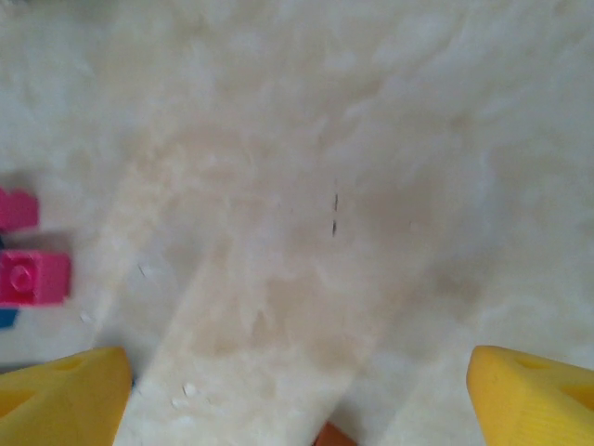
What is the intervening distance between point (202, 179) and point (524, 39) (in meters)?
0.19

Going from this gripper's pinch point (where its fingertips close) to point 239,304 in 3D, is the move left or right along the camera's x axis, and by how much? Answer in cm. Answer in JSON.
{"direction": "left", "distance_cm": 3.2}

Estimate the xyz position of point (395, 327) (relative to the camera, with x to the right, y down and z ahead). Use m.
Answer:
(0.049, 0.050, 0.181)

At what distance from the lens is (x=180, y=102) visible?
22.6 centimetres

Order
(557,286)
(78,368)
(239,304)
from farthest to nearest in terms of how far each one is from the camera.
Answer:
(239,304) > (557,286) > (78,368)

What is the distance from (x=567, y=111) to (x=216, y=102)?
18.5 cm

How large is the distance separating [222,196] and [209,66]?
8.3 cm

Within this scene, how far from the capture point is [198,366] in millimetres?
204

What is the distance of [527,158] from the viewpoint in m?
0.18

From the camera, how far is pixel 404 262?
0.18 meters

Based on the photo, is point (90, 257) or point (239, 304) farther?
point (90, 257)

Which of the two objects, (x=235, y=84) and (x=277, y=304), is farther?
(x=235, y=84)

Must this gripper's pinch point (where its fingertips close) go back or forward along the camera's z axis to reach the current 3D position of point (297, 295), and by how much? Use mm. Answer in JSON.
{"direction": "forward", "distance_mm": 102}

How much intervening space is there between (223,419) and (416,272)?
13.0cm

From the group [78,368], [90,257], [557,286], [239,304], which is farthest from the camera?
[90,257]

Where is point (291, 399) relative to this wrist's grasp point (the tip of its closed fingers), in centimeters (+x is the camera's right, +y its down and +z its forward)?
(-0.3, 5.4, 9.6)

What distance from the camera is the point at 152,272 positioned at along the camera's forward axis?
0.713 feet

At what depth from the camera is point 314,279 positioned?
0.19 m

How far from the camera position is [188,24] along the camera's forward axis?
0.756 ft

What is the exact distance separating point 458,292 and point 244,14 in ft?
0.66

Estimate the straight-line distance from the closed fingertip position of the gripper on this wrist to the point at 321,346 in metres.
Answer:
0.10

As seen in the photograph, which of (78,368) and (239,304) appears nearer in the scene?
(78,368)

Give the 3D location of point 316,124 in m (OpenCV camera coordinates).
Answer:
(0.011, -0.057, 0.203)

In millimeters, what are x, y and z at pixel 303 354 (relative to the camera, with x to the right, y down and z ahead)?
(3, 67, 191)

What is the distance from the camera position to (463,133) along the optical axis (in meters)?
0.18

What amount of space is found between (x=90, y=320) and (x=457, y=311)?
211 millimetres

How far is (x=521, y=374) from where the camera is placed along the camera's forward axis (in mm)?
74
